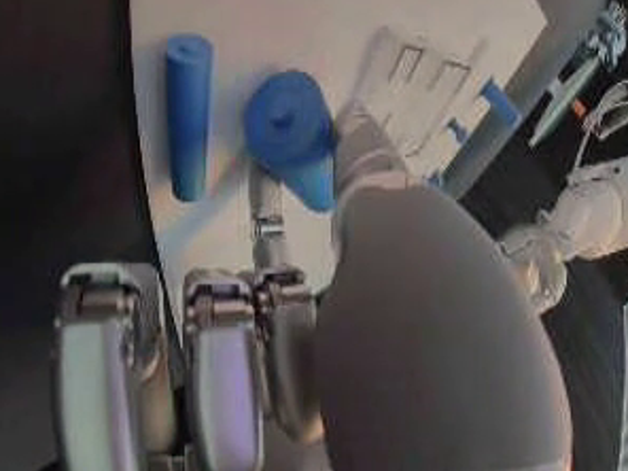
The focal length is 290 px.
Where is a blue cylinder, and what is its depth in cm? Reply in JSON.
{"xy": [189, 56], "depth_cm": 6.6}
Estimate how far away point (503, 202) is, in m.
1.600
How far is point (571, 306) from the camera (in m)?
1.542
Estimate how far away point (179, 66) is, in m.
0.065
